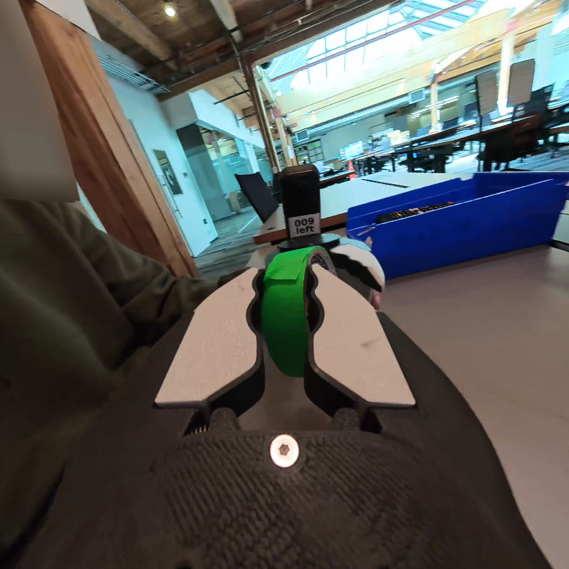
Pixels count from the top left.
1. Please tell me the depth of point (126, 250) as seen from the camera. No need to be exact.
Its depth is about 41 centimetres.
2. Give the depth of point (498, 25) relative to the camera. No need to be exact.
Maybe 447 centimetres.
3. At what distance from the camera does point (124, 45) appear? No need to be exact.
It's roughly 365 centimetres from the lens.
4. Which object, point (415, 32) or point (98, 139), has more distance to the camera?
It would be point (415, 32).
5. I want to know how far point (542, 311) is from the camera. No need to be exact.
Point (542, 311) sits about 26 centimetres away.
6. the depth at point (380, 328)? No need to be exact.
Roughly 9 centimetres from the viewpoint.
